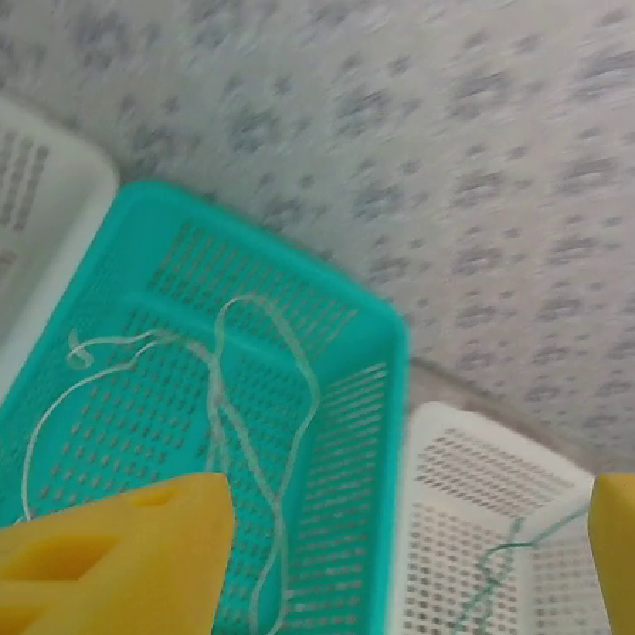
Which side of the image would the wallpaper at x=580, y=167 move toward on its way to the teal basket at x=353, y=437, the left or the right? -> left
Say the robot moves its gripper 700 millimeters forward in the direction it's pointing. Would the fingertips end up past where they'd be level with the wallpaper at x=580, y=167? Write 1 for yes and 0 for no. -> 1
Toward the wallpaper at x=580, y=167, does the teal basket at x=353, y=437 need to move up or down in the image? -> up
